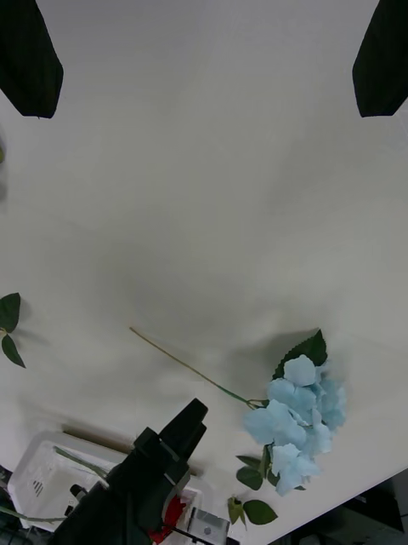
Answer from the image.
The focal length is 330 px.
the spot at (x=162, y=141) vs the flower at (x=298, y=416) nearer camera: spot at (x=162, y=141)
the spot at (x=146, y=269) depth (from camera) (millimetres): 383
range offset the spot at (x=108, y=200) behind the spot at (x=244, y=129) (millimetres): 66
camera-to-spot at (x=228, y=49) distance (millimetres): 245
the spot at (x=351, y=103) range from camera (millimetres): 249
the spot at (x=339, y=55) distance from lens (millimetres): 233
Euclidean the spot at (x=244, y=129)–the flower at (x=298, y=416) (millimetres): 283
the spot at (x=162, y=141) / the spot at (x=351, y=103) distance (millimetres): 155
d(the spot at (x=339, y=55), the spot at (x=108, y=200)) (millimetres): 235
